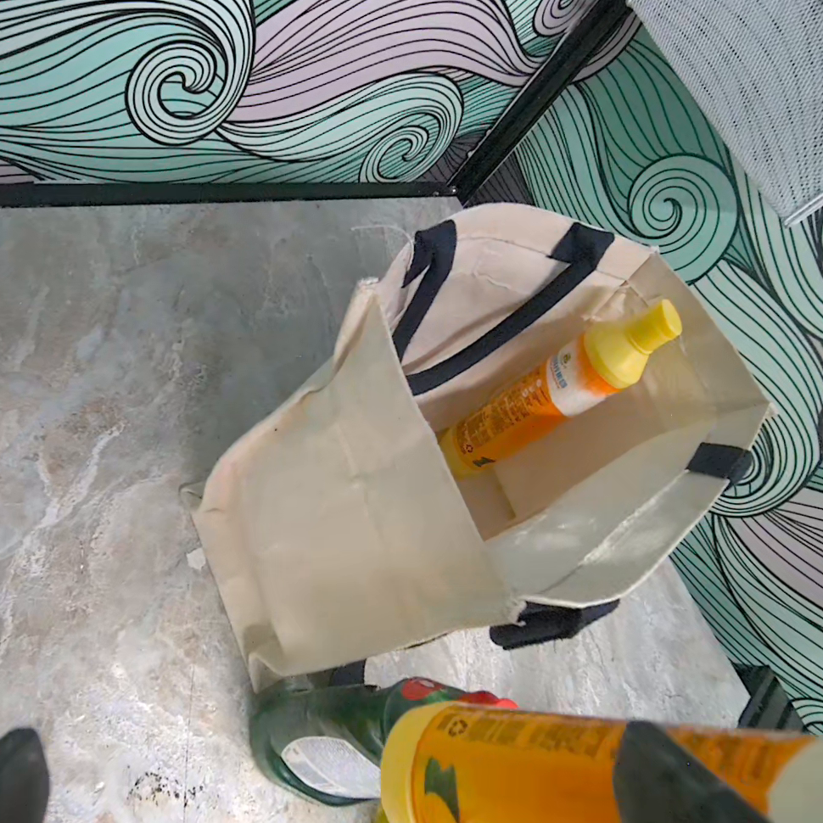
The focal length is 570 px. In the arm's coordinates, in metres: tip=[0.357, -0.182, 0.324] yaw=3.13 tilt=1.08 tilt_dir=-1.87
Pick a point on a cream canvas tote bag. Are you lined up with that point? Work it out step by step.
Cream canvas tote bag: pixel (346, 517)
Where the gripper would land if it went straight down: (81, 773)
Error right in the image ~ 0.081 m
Error up in the image ~ 0.101 m
Image right, in the arm's axes = (cos(yaw), sin(yaw)) = (cos(3.13), sin(3.13)) = (-1.000, 0.012)
Image up, in the arm's axes = (-sin(yaw), cos(yaw)) = (-0.012, -1.000)
Move = error right * image right + error up * image up = 0.081 * (-1.000, 0.012) + 0.101 * (-0.012, -1.000) = (-0.082, -0.100) m
Goal = tip + move = (0.357, -0.182) + (-0.082, -0.100) = (0.275, -0.282) m
Distance to move = sqrt((-0.082)**2 + (-0.100)**2) = 0.129 m
Lined up (within 0.02 m)? 0.129 >= 0.02, so no
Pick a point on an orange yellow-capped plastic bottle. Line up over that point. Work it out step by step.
Orange yellow-capped plastic bottle: pixel (550, 394)
Where the gripper would land if it went straight down: (81, 773)
Error right in the image ~ 0.305 m
Error up in the image ~ 0.259 m
Image right, in the arm's axes = (cos(yaw), sin(yaw)) = (cos(3.13), sin(3.13)) = (-1.000, 0.012)
Image up, in the arm's axes = (-sin(yaw), cos(yaw)) = (-0.012, -1.000)
Move = error right * image right + error up * image up = 0.305 * (-1.000, 0.012) + 0.259 * (-0.012, -1.000) = (-0.308, -0.255) m
Goal = tip + move = (0.357, -0.182) + (-0.308, -0.255) = (0.049, -0.437) m
Distance to move = sqrt((-0.308)**2 + (-0.255)**2) = 0.400 m
Lined up to begin with (within 0.02 m)? 0.400 >= 0.02, so no
